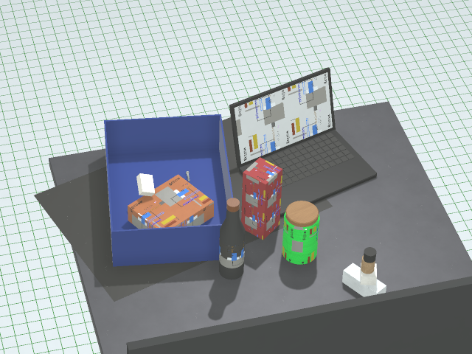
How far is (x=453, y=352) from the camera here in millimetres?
3369

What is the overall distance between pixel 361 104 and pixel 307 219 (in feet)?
6.061

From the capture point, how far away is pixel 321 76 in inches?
162.02

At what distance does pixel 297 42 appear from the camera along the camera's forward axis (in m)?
5.817

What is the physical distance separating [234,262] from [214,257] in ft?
0.297

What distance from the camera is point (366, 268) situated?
3743 mm

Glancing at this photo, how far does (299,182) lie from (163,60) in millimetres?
1773

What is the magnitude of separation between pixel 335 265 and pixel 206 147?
519mm

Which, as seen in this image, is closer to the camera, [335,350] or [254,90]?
[335,350]

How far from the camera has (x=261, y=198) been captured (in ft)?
12.591

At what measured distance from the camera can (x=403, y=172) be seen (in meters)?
4.116

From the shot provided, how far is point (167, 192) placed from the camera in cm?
396.4

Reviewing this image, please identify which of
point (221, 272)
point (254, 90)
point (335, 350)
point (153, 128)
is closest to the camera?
point (335, 350)

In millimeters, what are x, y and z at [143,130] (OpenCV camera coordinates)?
(-238, -120, 4090)

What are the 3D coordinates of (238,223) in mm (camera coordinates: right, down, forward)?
(6, 110, 3725)

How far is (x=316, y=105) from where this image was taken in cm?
414.8
